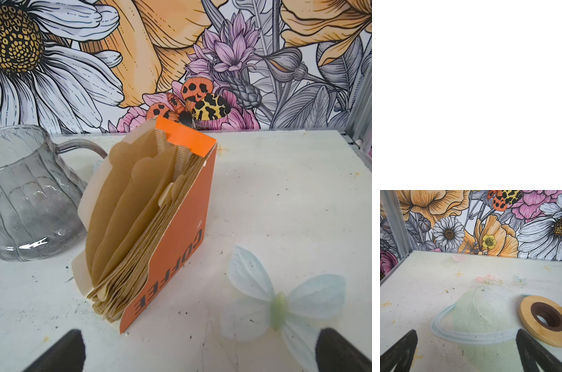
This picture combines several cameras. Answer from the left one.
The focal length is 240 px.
Distance from the jaw tips to the coffee filters seen at (x=132, y=217) along the approach axis? A rough figure will do. Tell me briefly.
Answer: About 86 mm along the axis.
how far is the coffee filters seen at (x=132, y=217) off the gripper centerline, left or right? A rough figure will do. Answer in a sentence.
Answer: It's 46 mm to the left.
